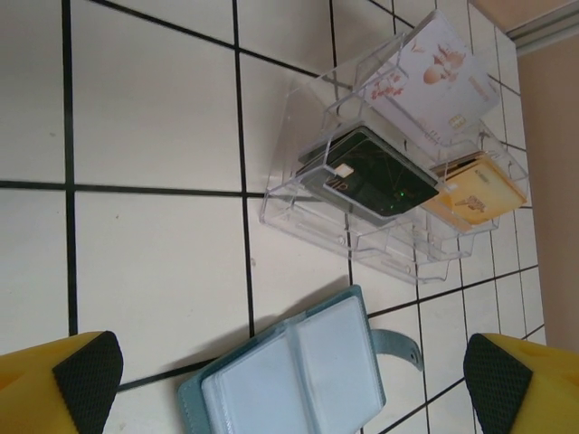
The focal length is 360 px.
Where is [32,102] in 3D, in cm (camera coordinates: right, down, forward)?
(-11.7, -5.3, 16.2)

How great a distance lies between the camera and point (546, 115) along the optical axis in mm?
649

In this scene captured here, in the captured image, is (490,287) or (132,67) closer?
(132,67)

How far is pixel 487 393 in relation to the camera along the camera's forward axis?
8.3 centimetres

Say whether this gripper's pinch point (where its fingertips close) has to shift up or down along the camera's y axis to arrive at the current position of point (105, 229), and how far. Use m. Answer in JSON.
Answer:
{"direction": "up", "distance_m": 0.029}

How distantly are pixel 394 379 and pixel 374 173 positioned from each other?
200 mm

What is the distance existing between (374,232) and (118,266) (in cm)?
21.1

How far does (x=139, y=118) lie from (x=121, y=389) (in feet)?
0.460

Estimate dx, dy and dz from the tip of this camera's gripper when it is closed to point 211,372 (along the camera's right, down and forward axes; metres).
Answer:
(-0.044, 0.051, 0.102)

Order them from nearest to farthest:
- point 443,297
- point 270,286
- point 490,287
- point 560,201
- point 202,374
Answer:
1. point 202,374
2. point 270,286
3. point 443,297
4. point 490,287
5. point 560,201

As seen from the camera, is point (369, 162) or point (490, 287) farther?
point (490, 287)

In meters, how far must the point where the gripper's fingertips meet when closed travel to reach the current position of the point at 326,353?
0.175

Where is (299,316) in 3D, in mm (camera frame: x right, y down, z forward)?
(8, 67, 246)

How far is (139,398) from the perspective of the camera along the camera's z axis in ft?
0.592

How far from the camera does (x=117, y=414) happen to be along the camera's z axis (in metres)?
0.173

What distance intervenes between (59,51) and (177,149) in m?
0.071

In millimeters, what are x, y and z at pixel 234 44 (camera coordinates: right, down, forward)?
(-36, -117, 239)

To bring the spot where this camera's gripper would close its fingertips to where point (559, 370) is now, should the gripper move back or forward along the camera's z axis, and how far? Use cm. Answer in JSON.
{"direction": "back", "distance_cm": 2.5}

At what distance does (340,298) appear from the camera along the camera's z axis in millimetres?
272

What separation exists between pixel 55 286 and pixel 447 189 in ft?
0.813

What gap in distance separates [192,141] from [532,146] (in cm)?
68.9

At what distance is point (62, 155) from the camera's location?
0.168 meters

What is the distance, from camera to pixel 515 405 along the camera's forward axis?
0.243 ft

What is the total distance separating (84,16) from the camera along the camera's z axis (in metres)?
0.180

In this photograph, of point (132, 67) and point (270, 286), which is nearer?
point (132, 67)

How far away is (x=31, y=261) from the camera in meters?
0.157

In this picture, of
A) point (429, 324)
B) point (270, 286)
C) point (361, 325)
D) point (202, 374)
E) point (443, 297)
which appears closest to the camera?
point (202, 374)
